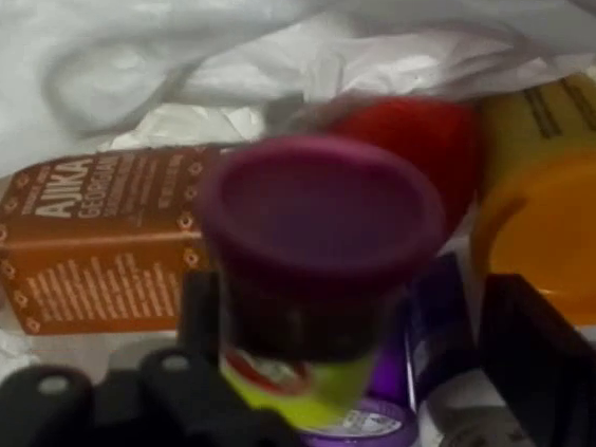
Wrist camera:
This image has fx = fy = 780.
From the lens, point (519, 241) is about 19.0 centimetres away.
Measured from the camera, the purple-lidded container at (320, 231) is 15.4 centimetres away.
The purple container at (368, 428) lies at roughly 23.4 centimetres from the camera.
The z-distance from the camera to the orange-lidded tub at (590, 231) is 18.8 centimetres.
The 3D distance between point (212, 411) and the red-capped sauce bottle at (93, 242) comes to 11.3 centimetres.
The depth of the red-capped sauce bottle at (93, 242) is 20.9 centimetres.
